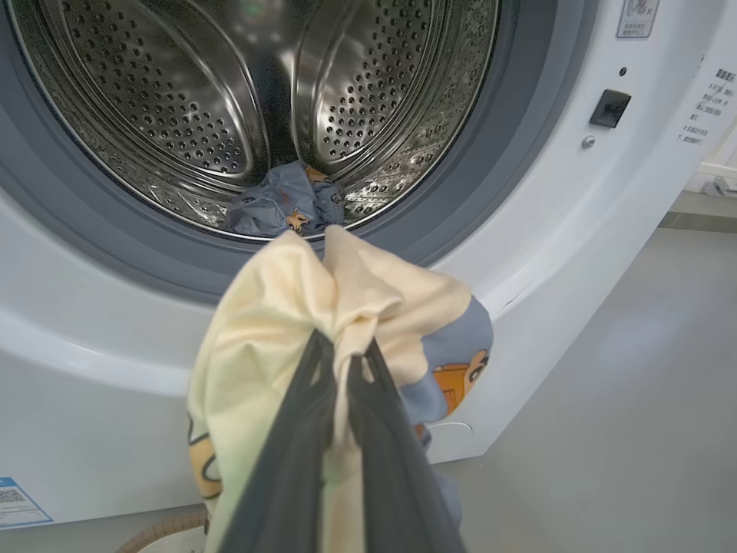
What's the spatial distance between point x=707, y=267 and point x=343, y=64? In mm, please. 1300mm
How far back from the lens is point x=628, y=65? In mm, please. 226mm
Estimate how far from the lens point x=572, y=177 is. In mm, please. 271mm
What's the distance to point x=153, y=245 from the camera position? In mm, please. 223mm
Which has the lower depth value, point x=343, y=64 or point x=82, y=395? point x=82, y=395
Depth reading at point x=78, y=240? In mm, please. 198mm
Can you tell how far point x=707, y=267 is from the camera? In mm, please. 1161mm
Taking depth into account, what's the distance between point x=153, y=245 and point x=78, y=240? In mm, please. 38mm
